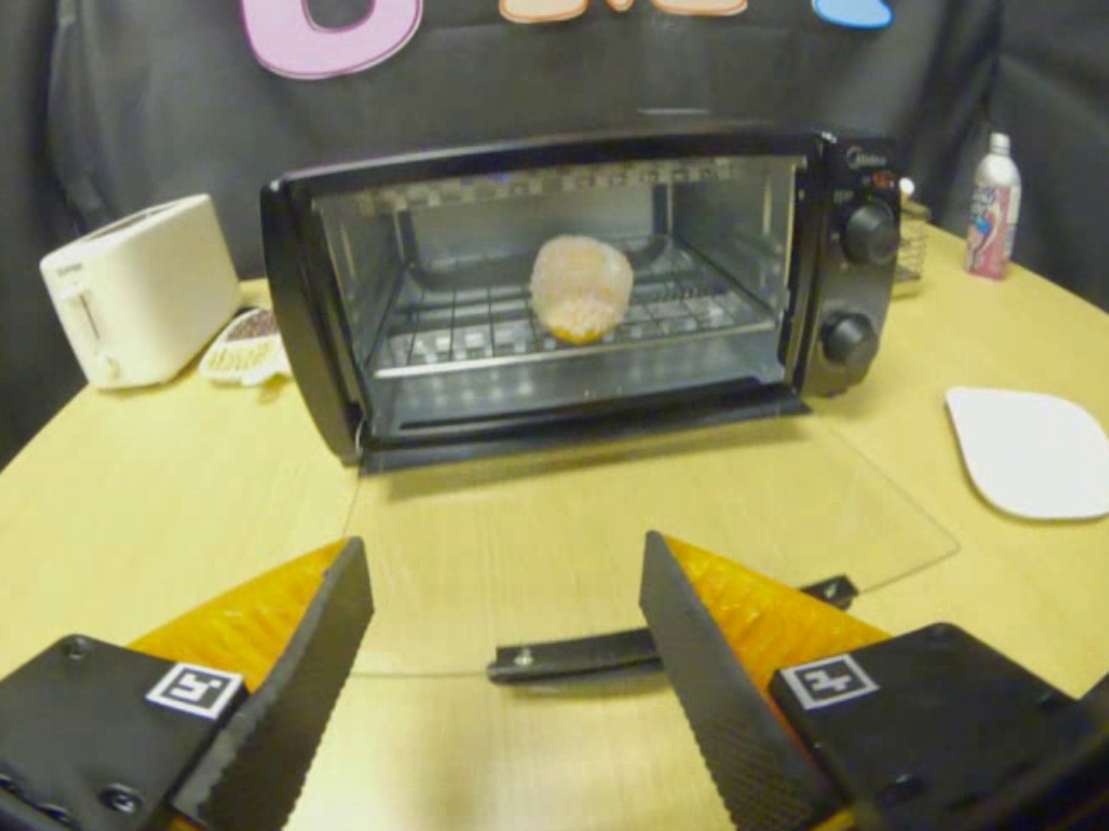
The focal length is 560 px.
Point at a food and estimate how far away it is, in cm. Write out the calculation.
Location: (580, 271)
Edges: (530, 278), (628, 302)
Apparent size = sqrt((628 - 530)^2 + (302 - 278)^2) = 101 px
Real size ≈ 5.5 cm
Depth = focal length * real size / apparent size = 560 * 5.5 / 101 = 30.5 cm
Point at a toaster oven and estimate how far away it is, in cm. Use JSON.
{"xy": [746, 212], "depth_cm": 33.6}
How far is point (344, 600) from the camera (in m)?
0.118
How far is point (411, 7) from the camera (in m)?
0.616
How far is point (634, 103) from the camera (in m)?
0.697
